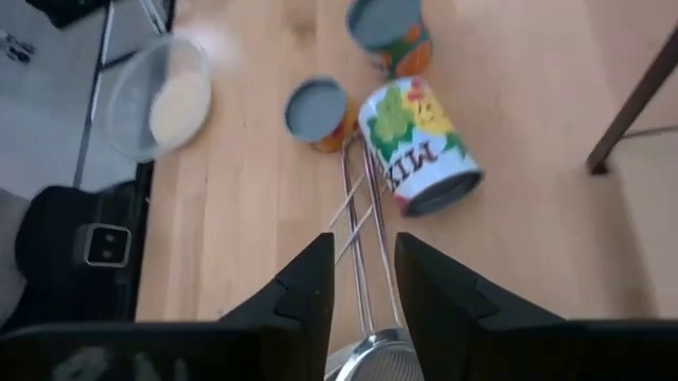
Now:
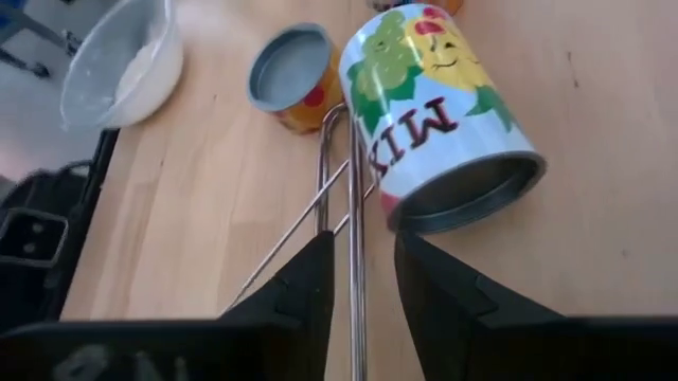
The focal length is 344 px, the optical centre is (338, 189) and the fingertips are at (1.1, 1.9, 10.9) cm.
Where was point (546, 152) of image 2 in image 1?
[485, 165]
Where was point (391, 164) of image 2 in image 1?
[402, 180]
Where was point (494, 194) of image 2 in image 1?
[457, 189]
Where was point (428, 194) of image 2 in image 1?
[423, 195]
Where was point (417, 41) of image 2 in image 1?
[410, 106]
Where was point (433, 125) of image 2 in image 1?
[425, 158]
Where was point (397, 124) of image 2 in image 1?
[404, 157]
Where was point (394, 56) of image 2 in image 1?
[397, 115]
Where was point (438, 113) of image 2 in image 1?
[426, 151]
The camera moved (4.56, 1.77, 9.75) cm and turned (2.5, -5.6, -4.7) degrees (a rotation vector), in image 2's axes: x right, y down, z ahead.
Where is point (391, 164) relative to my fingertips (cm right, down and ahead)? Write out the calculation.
Match in image 1: (402, 180)
Lens distortion: small
Corrected for the turn = (402, 180) rotated by (-2.5, 5.6, 4.7) degrees = (437, 202)
Parallax in x = 437 − 391 = 46 px
Pixels from centre = 437 − 338 = 99 px
Depth = (focal length × move right − pixels from centre × move ahead) ÷ parallax = (344 × 4.56 − 99 × 9.75) ÷ 46 = (1568.64 − 965.25) ÷ 46 = 603.39 ÷ 46 = 13.1 cm
Right of the camera = (x − centre x) × depth ÷ focal length = (391 − 338) × 13.1 ÷ 344 = 2.0 cm
Down from the camera = (y − centre y) × depth ÷ focal length = (164 − 189) × 13.1 ÷ 344 = -1.0 cm
From the fingertips = (right, down, depth) − fingertips = (2.0, -1.0, 13.1) − (1.1, 1.9, 10.9) = (0.9, -2.9, 2.2) cm
If I closed now, would that point be between the fingertips? no
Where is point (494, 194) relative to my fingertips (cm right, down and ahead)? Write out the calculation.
Match in image 1: (457, 189)
Lens distortion: small
Corrected for the turn = (457, 189) rotated by (-2.5, 5.6, 4.7) degrees = (495, 216)
Parallax in y = 216 − 194 = 22 px
Pixels from centre = 216 − 189 = 27 px
Depth = (focal length × move down − pixels from centre × move ahead) ÷ parallax = (344 × 1.77 − 27 × 9.75) ÷ 22 = (608.88 − 263.25) ÷ 22 = 345.63 ÷ 22 = 15.7 cm
Right of the camera = (x − centre x) × depth ÷ focal length = (494 − 338) × 15.7 ÷ 344 = 7.1 cm
Down from the camera = (y − centre y) × depth ÷ focal length = (194 − 189) × 15.7 ÷ 344 = 0.2 cm
From the fingertips = (right, down, depth) − fingertips = (7.1, 0.2, 15.7) − (1.1, 1.9, 10.9) = (6.0, -1.7, 4.8) cm
If I closed now, would that point be between the fingertips? no
